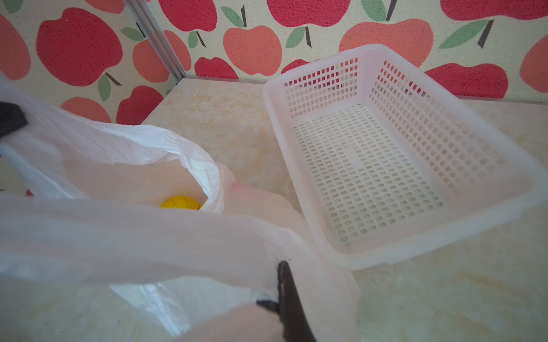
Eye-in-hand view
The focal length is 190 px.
For this image, is pixel (441, 272) less than 5in away from the camera?
A: No
B: Yes

A

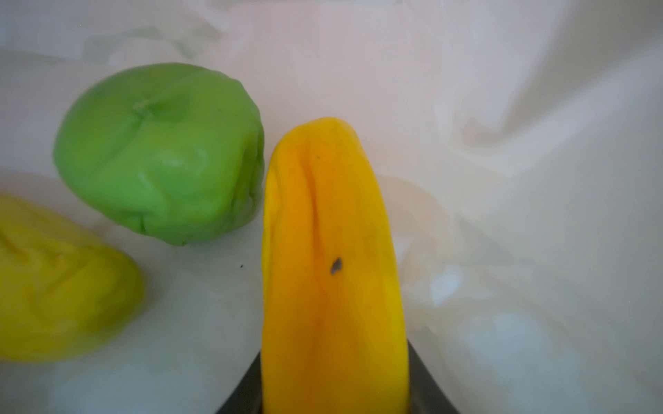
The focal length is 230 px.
For this image, is the long orange-yellow fruit located at (330, 251) less than 1in away from the camera?
A: No
B: Yes

A

